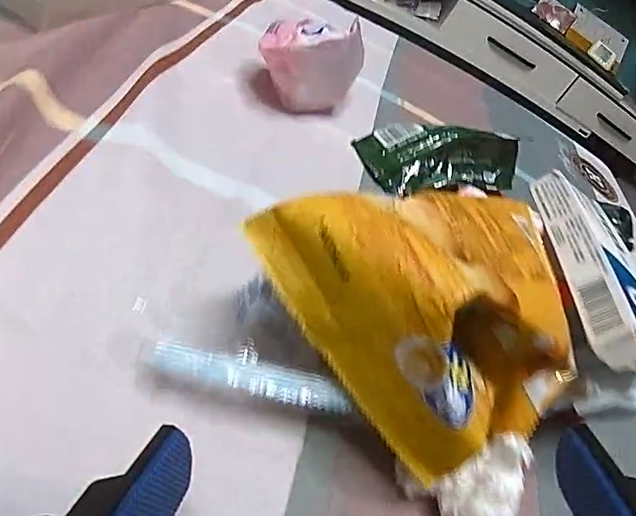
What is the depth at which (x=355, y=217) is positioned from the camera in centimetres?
15.3

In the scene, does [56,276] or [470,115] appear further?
[470,115]

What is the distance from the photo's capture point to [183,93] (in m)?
0.296

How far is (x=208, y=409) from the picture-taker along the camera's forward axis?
6.90 inches

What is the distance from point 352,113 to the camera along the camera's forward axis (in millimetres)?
368

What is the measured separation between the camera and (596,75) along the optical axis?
1.769m

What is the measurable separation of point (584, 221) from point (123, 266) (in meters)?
0.223

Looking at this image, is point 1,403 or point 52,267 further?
point 52,267

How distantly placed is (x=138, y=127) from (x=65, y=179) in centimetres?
5.9

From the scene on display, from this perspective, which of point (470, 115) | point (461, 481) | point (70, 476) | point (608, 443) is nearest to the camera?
point (70, 476)

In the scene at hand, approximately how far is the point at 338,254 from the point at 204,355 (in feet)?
0.223

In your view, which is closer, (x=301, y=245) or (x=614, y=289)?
(x=301, y=245)

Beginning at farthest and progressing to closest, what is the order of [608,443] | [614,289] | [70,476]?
[608,443] > [614,289] > [70,476]

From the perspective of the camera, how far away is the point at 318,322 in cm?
15.7

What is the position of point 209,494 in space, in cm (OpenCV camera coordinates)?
(-3.9, 8.0, 15.4)

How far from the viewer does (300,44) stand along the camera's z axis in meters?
0.295

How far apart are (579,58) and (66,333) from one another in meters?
2.155

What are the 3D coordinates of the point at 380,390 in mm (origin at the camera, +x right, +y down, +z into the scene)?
(20, 43, 156)

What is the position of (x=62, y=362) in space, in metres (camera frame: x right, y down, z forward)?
(-0.094, 0.036, 0.162)

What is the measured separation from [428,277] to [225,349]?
92mm

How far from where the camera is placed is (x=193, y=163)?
25.9 centimetres

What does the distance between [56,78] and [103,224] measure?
0.114 metres

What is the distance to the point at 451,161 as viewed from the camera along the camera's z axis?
33.7 centimetres
